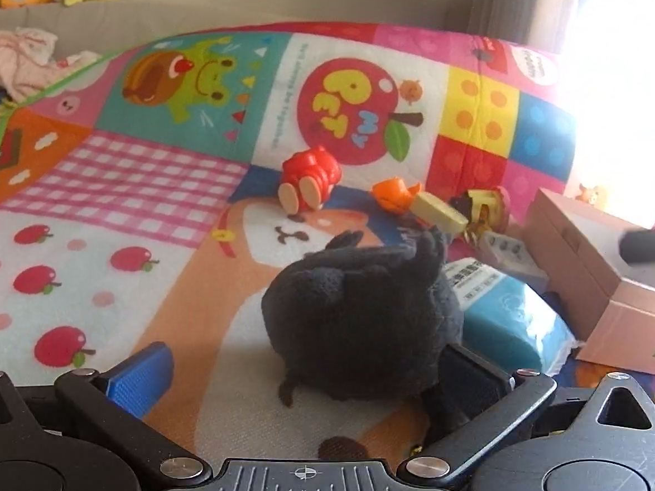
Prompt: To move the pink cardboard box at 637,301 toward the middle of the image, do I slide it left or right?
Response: left

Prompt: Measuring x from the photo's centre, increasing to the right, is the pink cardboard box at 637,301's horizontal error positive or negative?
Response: positive

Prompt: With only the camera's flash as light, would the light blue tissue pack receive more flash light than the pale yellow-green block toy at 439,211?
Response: yes

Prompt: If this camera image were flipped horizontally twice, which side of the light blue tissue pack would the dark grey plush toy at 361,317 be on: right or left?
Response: left

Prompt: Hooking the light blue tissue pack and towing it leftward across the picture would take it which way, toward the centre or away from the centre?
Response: toward the centre

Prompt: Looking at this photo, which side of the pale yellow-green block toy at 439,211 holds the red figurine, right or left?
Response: left

